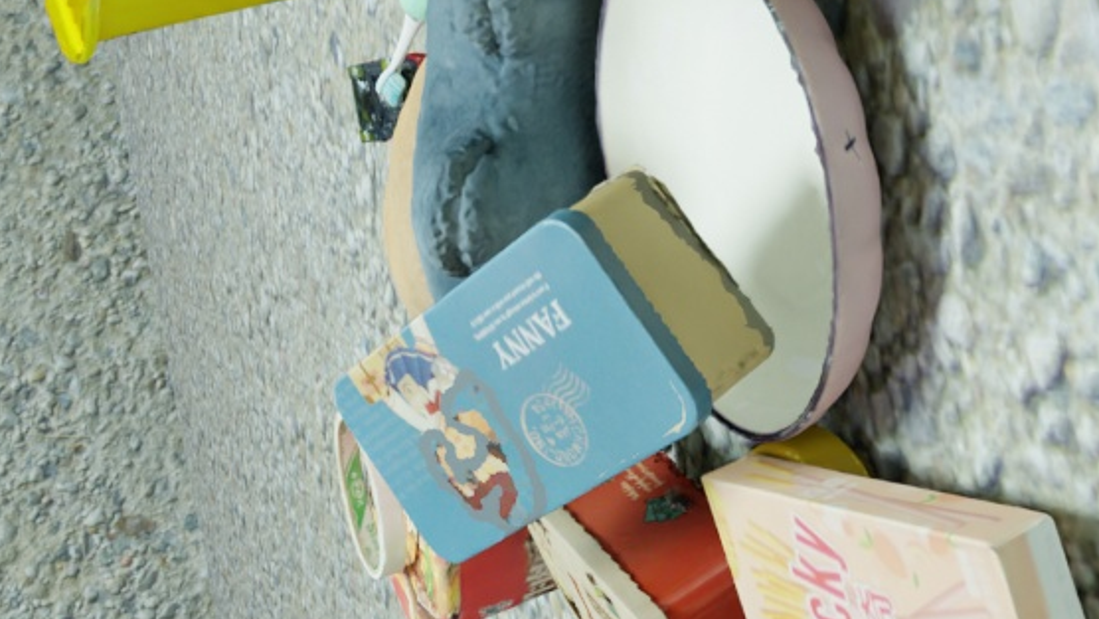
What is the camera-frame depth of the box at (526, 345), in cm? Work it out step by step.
Edges: (398, 504), (718, 259)
Actual span across the line of sight ≈ 14.4 cm
Span in the image = √((718 - 398)² + (504 - 259)²) = 403 px
Focal length ≈ 1810 px
Depth = focal length × actual span / span in the image = 1810 × 14.4 / 403 = 64.7 cm
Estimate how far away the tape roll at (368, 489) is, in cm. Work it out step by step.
Edges: (339, 418), (383, 578)
Actual span across the line of sight ≈ 8.3 cm
Span in the image = √((383 - 339)² + (578 - 418)²) = 166 px
Depth = focal length × actual span / span in the image = 1810 × 8.3 / 166 = 90.5 cm
